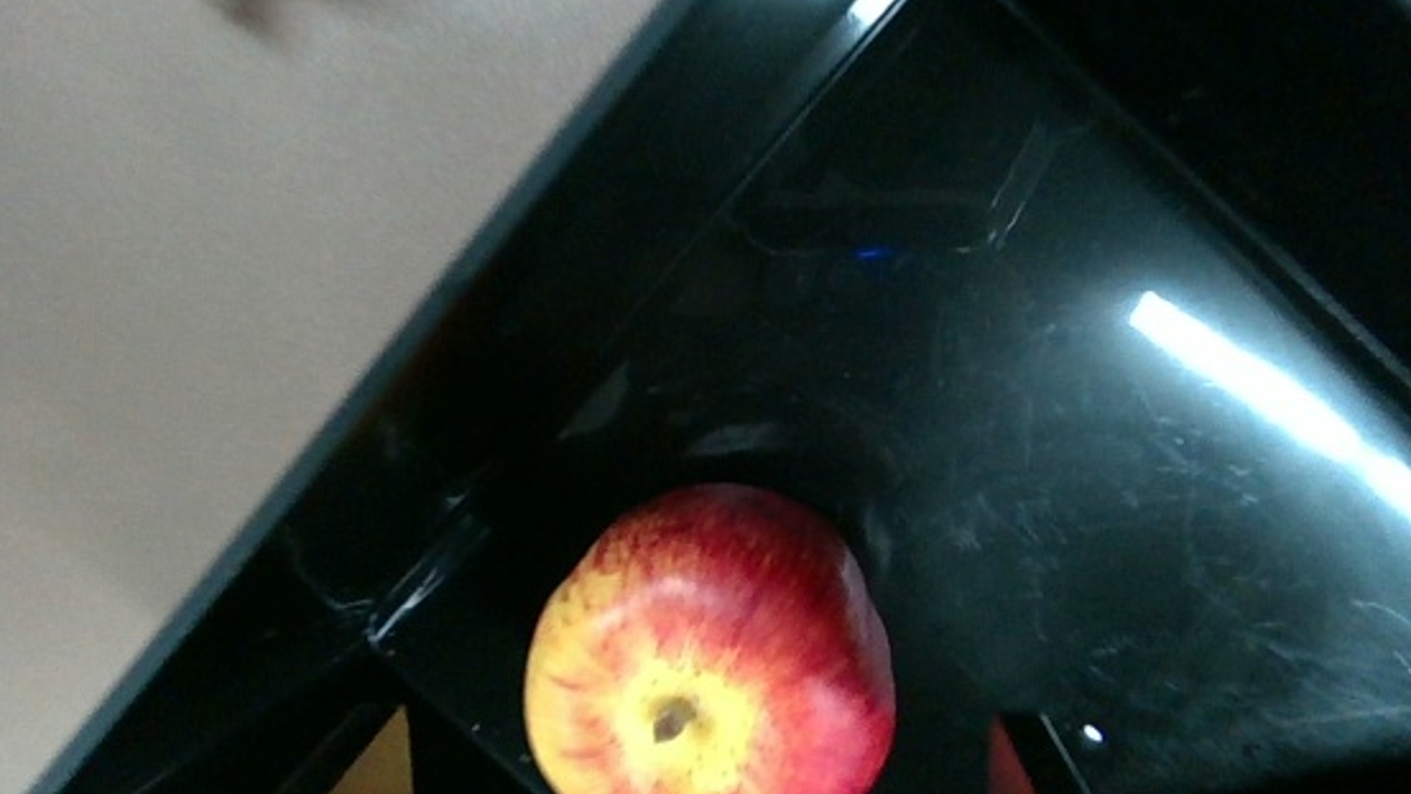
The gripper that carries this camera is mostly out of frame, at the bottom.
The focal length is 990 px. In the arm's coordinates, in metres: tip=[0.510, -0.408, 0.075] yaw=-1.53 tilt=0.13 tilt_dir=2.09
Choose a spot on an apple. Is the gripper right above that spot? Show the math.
Apple: pixel (710, 682)
Going straight down, the gripper lands at: (708, 738)
Error right in the picture ≈ 0.000 m
Error up in the picture ≈ 0.010 m
Picture right, in the arm's axes = (cos(yaw), sin(yaw)) = (cos(-1.53), sin(-1.53)) = (0.041, -0.999)
Picture up, in the arm's axes = (-sin(yaw), cos(yaw)) = (0.999, 0.041)
Move = error right × picture right + error up × picture up = 0.000 × (0.041, -0.999) + 0.010 × (0.999, 0.041) = (0.010, 0.000) m
New position = tip + move = (0.510, -0.408) + (0.010, 0.000) = (0.520, -0.408) m
Length of the move = √(0.010² + 0.000²) = 0.010 m
Lined up (within 0.02 m)? 0.010 < 0.02, so yes
